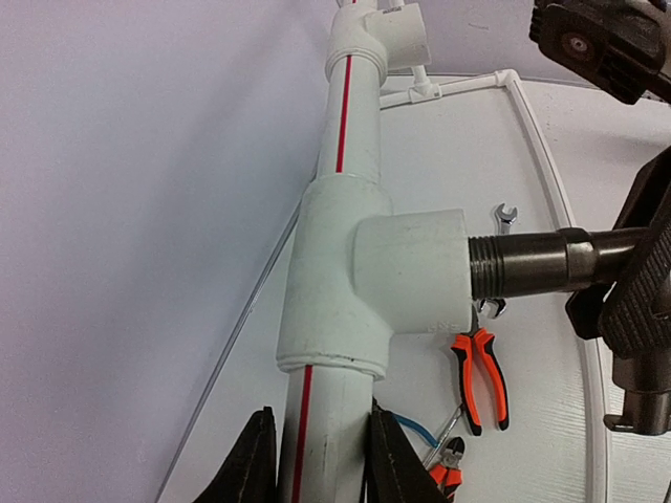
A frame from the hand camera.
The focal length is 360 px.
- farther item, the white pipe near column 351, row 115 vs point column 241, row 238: point column 241, row 238
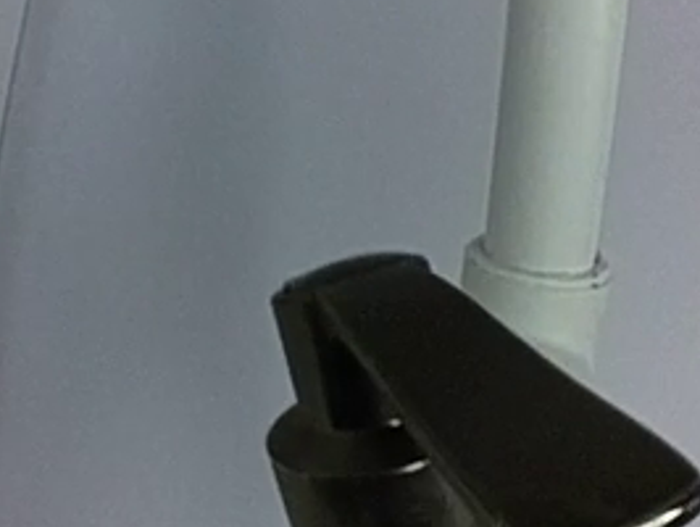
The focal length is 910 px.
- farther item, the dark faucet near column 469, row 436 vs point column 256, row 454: point column 256, row 454
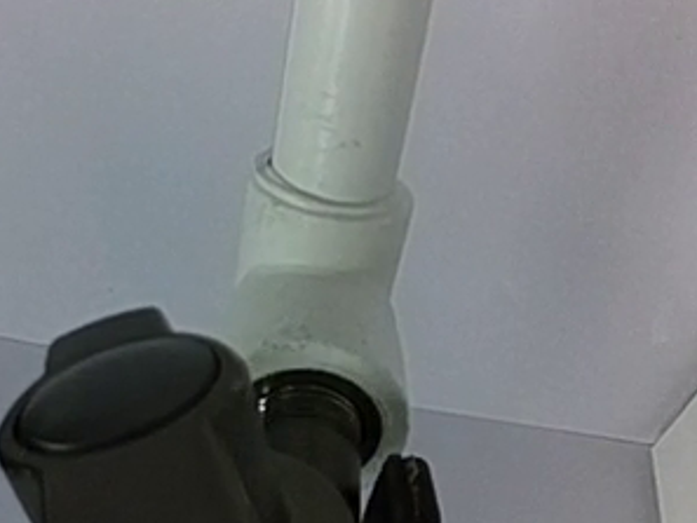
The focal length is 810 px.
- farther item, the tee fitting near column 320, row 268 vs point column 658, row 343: point column 658, row 343
